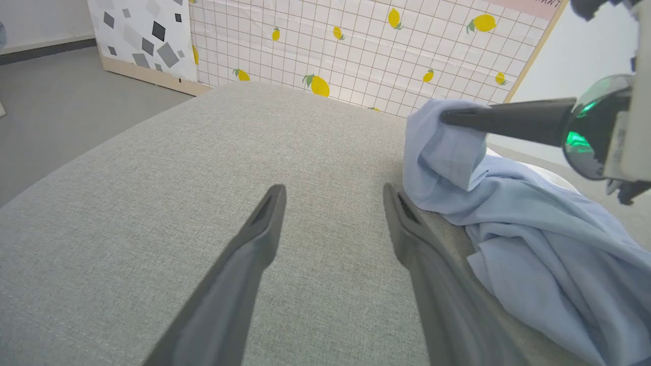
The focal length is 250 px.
Question: Looking at this photo, is point <171, 253> or point <144, 134> farther from where the picture was taken?
A: point <144, 134> B: point <171, 253>
Answer: A

Question: In this image, is point <403, 274> over 400 millimetres away from the camera?
A: No B: Yes
Answer: A

Question: what is distance between point <288, 150> and point <403, 274>
A: 115 millimetres B: 68 millimetres C: 192 millimetres D: 41 millimetres
Answer: C

Question: How far would I have to move to get from point <306, 72> to point <360, 43> in a straight line?
A: 616 millimetres B: 146 millimetres C: 382 millimetres D: 236 millimetres
Answer: D

Question: Next, the distance between point <144, 134> and point <333, 316>.
A: 310 millimetres B: 171 millimetres
Answer: A

Question: From this vantage point, how far off is point <360, 43>?
A: 883 millimetres B: 490 millimetres
Answer: A

Question: What's nearer the camera in this picture, point <333, 316> or point <288, 150>?
A: point <288, 150> B: point <333, 316>
Answer: B

Question: What's the distance from my viewpoint to point <306, 72>?
A: 4713 millimetres B: 453 millimetres C: 989 millimetres D: 2159 millimetres
Answer: C

